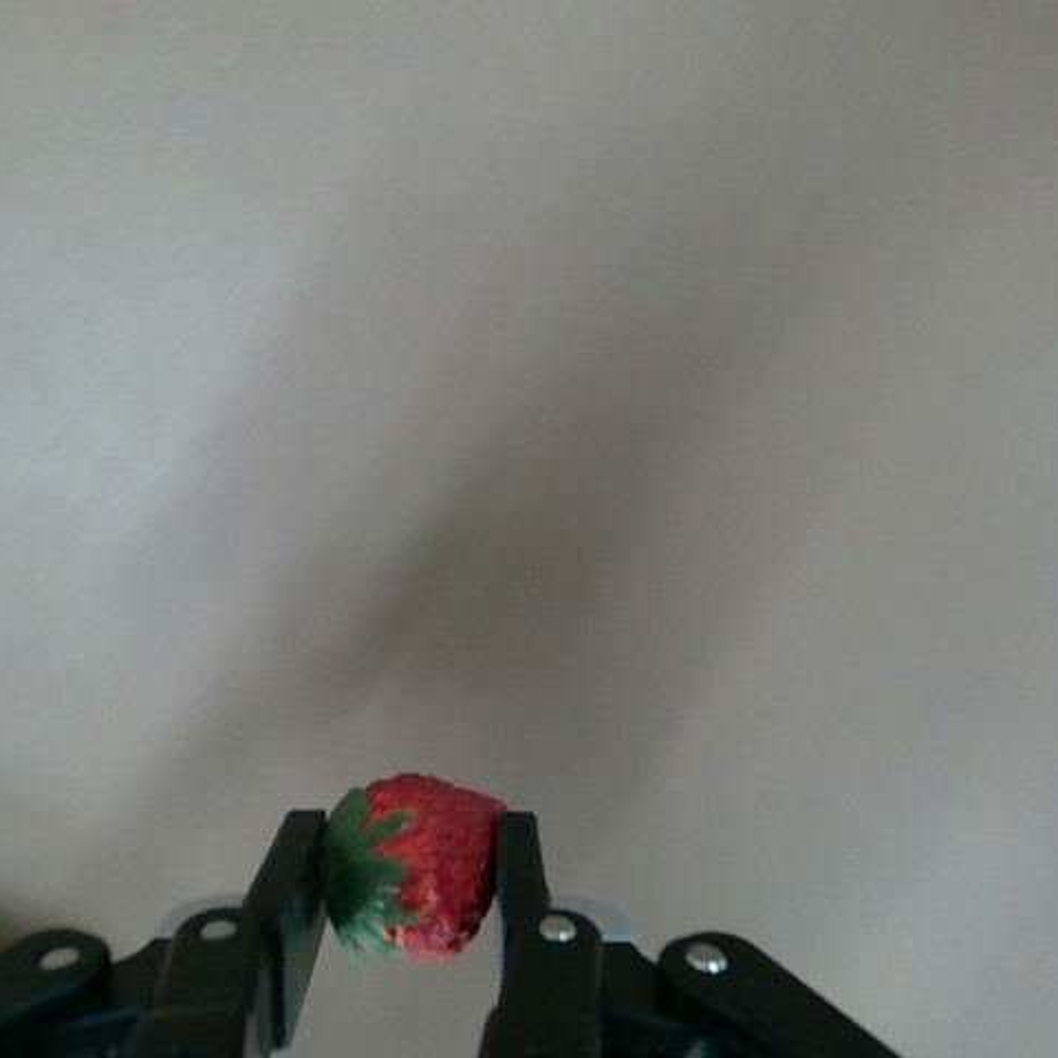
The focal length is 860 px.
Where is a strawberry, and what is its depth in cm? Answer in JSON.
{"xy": [406, 847], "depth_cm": 14.3}
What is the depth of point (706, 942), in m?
0.110
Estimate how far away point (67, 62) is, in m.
0.211
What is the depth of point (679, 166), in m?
0.244
